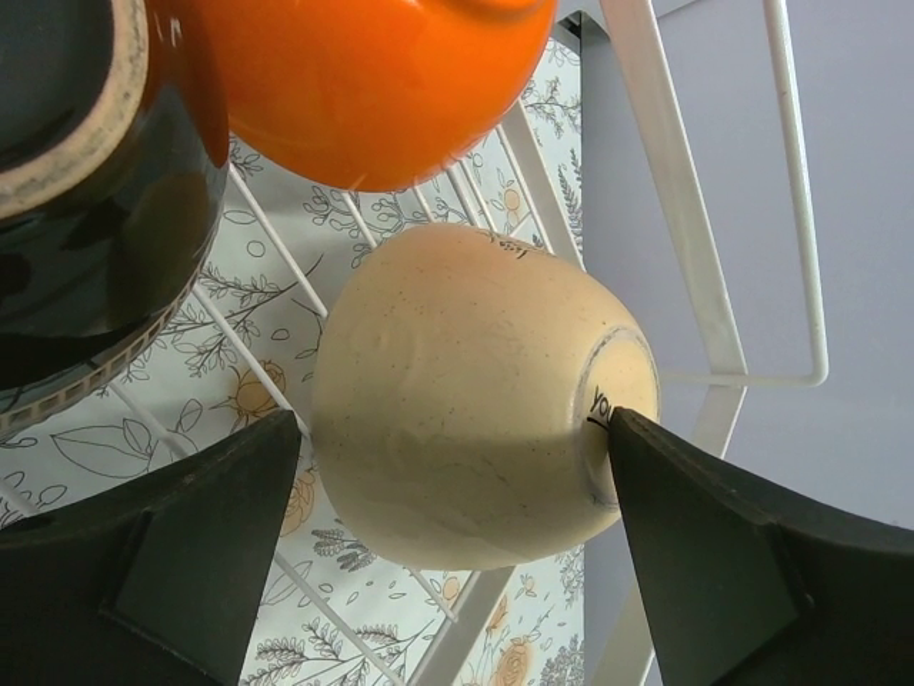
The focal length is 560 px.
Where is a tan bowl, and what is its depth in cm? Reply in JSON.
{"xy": [477, 360], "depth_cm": 12.2}
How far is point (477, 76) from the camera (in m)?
0.13
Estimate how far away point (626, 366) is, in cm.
13.8
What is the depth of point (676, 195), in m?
0.19
